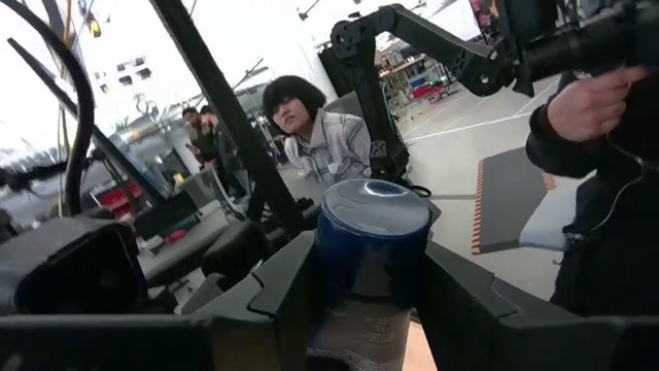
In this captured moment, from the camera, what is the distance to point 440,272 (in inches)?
3.17

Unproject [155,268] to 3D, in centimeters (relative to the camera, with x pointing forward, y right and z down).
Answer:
(76.3, -40.6, 18.4)

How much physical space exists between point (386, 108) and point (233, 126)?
30.5cm

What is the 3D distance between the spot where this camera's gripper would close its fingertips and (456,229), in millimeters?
2248

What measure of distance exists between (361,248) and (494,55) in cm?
37.1

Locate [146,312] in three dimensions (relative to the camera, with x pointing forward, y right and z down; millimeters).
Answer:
(158, -89, 59)

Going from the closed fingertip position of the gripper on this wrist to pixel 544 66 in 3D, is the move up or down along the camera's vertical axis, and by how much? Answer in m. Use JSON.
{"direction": "up", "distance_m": 0.144}

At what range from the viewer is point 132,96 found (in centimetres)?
386.4

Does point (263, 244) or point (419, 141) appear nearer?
point (263, 244)

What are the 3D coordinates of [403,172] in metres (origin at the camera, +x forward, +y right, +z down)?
(0.707, 0.150, -0.034)

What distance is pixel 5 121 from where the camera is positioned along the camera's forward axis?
3031 mm

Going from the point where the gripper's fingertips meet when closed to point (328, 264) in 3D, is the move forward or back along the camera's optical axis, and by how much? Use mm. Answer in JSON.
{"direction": "back", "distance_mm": 23}

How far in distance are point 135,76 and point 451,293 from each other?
15.114 ft

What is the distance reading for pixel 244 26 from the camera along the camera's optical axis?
12.302ft

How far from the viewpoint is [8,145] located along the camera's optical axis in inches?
119.98

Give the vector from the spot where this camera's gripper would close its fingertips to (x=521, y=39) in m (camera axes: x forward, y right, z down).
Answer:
(0.233, 0.186, -0.173)

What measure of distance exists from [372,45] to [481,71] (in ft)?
0.80

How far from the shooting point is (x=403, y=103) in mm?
5220

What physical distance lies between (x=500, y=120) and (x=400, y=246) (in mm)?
4087

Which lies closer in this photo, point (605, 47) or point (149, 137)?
point (605, 47)

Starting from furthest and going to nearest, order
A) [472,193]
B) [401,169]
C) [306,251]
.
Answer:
1. [472,193]
2. [401,169]
3. [306,251]

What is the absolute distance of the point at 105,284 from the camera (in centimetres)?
14.1

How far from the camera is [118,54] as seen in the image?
147.51 inches

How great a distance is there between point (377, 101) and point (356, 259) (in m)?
0.60

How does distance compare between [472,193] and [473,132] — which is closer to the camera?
[472,193]

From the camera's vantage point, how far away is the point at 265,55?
3.83 metres

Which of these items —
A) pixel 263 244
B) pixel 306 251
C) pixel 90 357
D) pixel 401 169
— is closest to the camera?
pixel 90 357
